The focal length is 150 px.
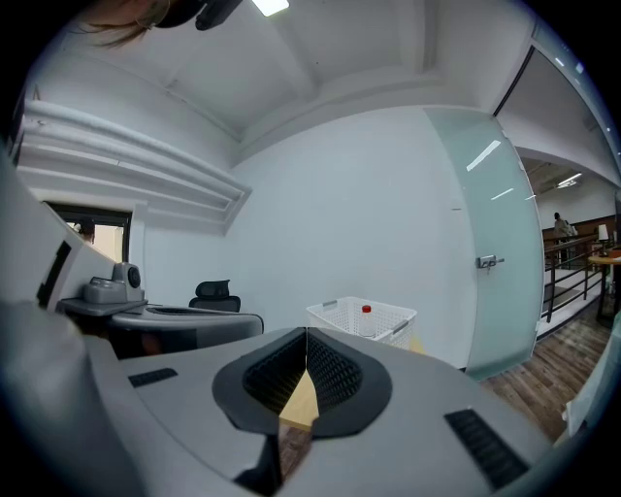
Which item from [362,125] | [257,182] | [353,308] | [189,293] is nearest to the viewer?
[353,308]

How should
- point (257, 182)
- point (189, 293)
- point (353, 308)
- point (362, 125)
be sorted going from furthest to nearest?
point (257, 182)
point (189, 293)
point (362, 125)
point (353, 308)

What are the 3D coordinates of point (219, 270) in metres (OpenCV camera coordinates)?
(-1.059, 0.182, 1.665)

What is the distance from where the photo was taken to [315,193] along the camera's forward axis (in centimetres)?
127.6

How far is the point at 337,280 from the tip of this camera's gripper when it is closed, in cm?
112.1

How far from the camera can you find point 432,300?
876 mm

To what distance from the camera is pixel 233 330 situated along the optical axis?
0.091 metres

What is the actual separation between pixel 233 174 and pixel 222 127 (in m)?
0.849

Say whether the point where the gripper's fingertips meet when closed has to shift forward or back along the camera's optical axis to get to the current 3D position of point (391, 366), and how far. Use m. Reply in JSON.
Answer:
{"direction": "back", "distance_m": 0.053}

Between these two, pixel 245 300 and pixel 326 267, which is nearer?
pixel 326 267

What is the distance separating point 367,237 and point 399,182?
52.0 cm

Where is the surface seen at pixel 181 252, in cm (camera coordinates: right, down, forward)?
(-127.7, -2.9, 126.0)

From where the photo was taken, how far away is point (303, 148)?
1.340 metres

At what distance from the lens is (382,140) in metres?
1.021

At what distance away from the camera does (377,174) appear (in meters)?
1.054

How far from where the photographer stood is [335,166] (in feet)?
3.944

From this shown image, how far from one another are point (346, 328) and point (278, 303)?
0.880m

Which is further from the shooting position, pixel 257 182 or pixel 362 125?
pixel 257 182

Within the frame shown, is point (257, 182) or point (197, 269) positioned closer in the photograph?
point (197, 269)

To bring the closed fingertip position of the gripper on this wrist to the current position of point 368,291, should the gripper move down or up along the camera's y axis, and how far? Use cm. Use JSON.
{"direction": "down", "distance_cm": 22.9}

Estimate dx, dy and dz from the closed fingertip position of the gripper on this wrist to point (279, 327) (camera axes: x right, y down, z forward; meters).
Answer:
(-0.256, 0.686, 1.306)

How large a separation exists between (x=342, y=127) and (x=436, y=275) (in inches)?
61.76

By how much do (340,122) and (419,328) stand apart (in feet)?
6.592

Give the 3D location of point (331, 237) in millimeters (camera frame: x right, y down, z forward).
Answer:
(214, -152, 1213)

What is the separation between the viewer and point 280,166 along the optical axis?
1.443 meters

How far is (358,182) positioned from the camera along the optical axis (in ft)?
3.678

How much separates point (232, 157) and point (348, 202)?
192.8cm
